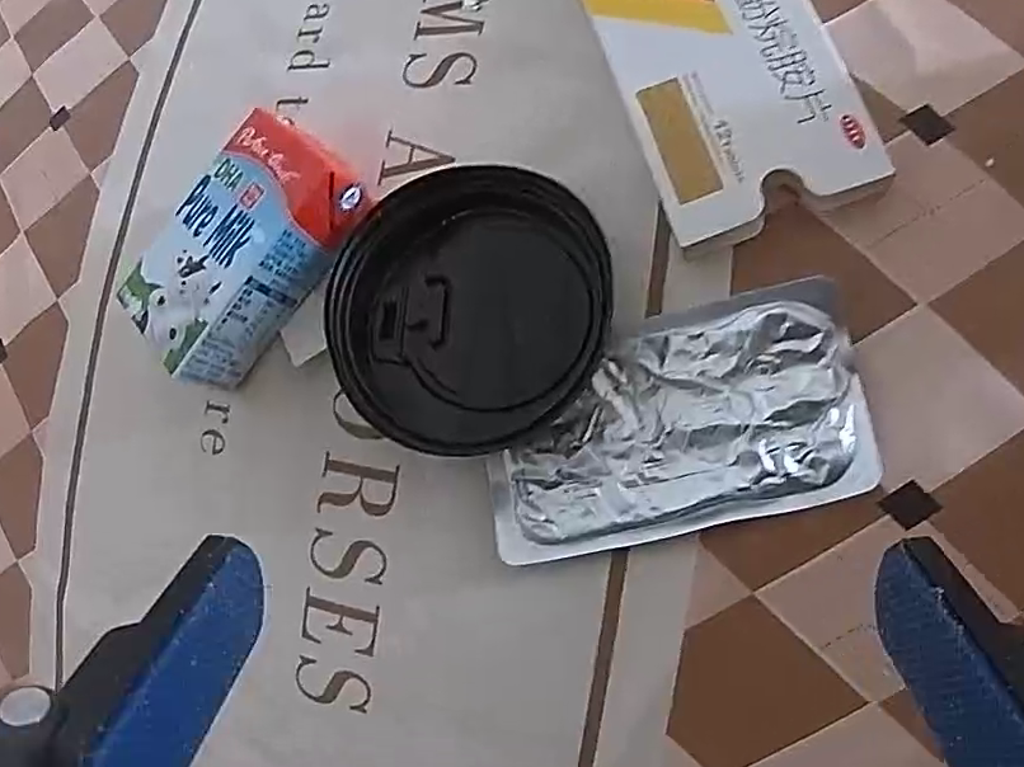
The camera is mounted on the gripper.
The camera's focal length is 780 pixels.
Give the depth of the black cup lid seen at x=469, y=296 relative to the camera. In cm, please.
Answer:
23.1 cm
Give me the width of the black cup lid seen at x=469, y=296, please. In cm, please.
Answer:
8.6 cm
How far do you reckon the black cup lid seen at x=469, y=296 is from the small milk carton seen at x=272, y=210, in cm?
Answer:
6.7 cm
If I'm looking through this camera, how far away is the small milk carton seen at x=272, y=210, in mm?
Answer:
227 mm
